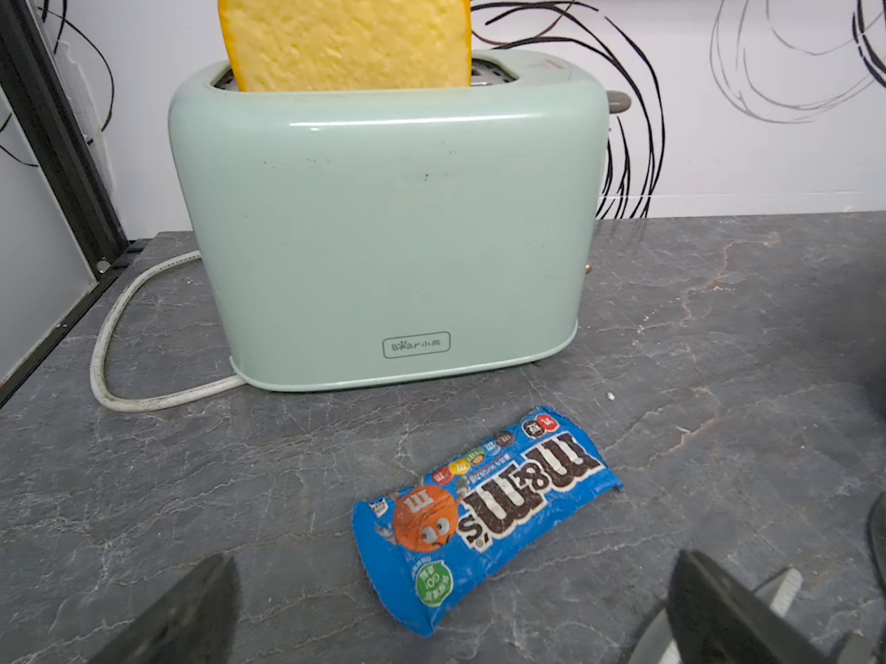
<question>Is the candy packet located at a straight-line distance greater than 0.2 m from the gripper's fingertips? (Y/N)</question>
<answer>N</answer>
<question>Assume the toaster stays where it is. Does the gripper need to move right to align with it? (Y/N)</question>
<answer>N</answer>
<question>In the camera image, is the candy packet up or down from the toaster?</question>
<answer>down</answer>
